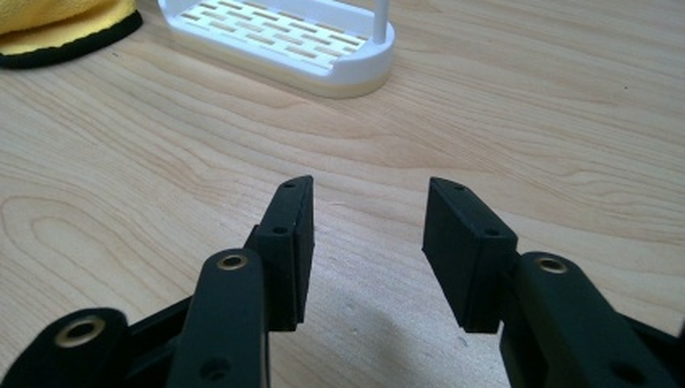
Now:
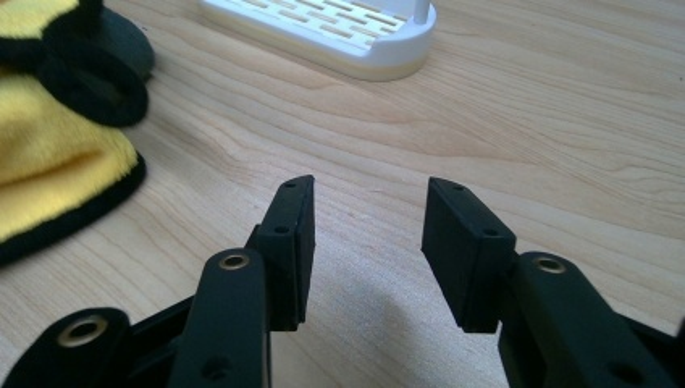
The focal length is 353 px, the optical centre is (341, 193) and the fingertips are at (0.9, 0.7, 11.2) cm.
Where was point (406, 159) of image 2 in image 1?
[368, 172]
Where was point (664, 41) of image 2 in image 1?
[610, 53]
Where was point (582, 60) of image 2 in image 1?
[535, 72]
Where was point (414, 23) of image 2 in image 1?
[373, 42]
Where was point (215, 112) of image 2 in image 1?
[184, 133]
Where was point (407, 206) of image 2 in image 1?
[369, 217]
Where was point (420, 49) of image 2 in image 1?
[383, 66]
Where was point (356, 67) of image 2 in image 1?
[321, 85]
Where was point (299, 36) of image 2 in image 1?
[266, 58]
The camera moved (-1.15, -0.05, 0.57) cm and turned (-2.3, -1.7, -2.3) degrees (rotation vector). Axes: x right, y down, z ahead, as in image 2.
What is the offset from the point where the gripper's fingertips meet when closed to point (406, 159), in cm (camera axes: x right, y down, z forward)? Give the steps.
In image 1: (368, 172)
Lens distortion: small
With the camera's turn undone = (368, 172) rotated by (2.3, 1.7, 2.3) degrees = (380, 159)
Disparity in x = 380 − 406 = -26 px
Pixels from centre = 380 − 341 = 39 px
Depth = (focal length × move right − pixels from centre × move ahead) ÷ disparity = (353 × (-1.15) − 39 × 0.57) ÷ (-26) = (-405.95 − 22.23) ÷ (-26) = -428.18 ÷ (-26) = 16.5 cm
Right of the camera = (x − centre x) × depth ÷ focal length = (406 − 341) × 16.5 ÷ 353 = 3.0 cm
Down from the camera = (y − centre y) × depth ÷ focal length = (159 − 193) × 16.5 ÷ 353 = -1.6 cm
From the fingertips = (right, down, depth) − fingertips = (3.0, -1.6, 16.5) − (0.9, 0.7, 11.2) = (2.1, -2.3, 5.3) cm
Between the fingers? no
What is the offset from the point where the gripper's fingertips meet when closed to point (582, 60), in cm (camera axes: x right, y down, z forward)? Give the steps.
In image 1: (535, 72)
Lens distortion: small
With the camera's turn undone = (535, 72) rotated by (2.3, 1.7, 2.3) degrees = (557, 62)
Disparity in x = 557 − 582 = -25 px
Pixels from centre = 557 − 341 = 216 px
Depth = (focal length × move right − pixels from centre × move ahead) ÷ disparity = (353 × (-1.15) − 216 × 0.57) ÷ (-25) = (-405.95 − 123.12) ÷ (-25) = -529.07 ÷ (-25) = 21.2 cm
Right of the camera ≈ 14.6 cm
Down from the camera ≈ -8.1 cm
From the fingertips = (right, down, depth) − fingertips = (14.6, -8.1, 21.2) − (0.9, 0.7, 11.2) = (13.7, -8.8, 10.0) cm
Between the fingers? no
